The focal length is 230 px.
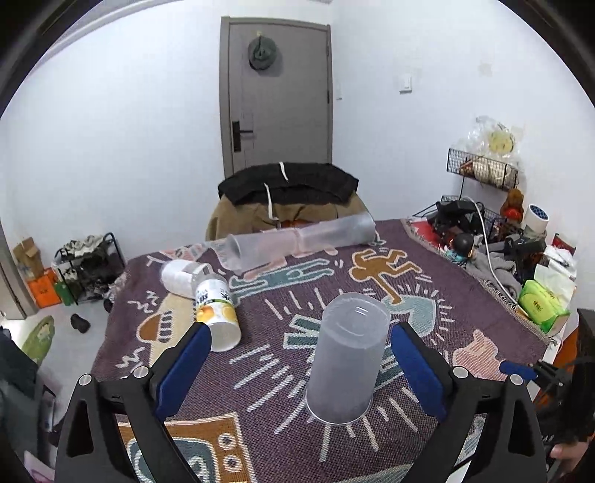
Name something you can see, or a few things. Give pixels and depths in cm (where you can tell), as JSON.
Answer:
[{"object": "green tissue pack", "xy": [540, 304]}, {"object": "white tub", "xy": [178, 276], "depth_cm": 38.0}, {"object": "frosted clear plastic cup", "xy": [347, 356]}, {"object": "patterned cloth", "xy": [428, 297], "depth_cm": 40.1}, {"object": "printed paper cup", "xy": [217, 319], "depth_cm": 28.8}]

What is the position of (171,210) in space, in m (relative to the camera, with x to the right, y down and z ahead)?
(-1.006, -0.370, 1.568)

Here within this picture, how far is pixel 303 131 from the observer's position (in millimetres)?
1642

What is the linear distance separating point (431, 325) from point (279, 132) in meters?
1.698

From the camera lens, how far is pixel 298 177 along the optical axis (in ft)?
2.548

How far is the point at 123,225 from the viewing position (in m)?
1.441

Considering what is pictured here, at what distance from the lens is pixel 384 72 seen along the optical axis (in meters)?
0.951

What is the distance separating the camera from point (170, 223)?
1.614m

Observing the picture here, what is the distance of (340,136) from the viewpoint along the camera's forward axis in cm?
162.6

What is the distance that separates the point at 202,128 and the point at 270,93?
0.576 meters

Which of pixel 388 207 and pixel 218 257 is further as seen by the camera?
pixel 388 207

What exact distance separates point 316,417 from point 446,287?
0.380 m

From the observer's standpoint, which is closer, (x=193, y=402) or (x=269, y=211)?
(x=193, y=402)

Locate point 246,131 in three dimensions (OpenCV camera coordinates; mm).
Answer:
(-394, -944, 1487)

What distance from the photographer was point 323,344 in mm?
173

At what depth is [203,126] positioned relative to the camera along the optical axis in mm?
1359

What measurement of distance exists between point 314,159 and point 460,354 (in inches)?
71.59
